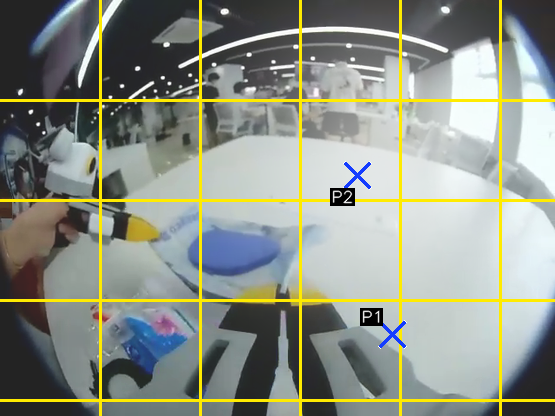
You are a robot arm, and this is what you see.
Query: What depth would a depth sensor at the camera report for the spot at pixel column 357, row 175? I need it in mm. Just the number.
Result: 483
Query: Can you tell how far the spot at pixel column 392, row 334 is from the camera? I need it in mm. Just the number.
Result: 139
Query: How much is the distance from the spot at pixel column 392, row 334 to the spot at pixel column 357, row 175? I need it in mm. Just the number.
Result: 422
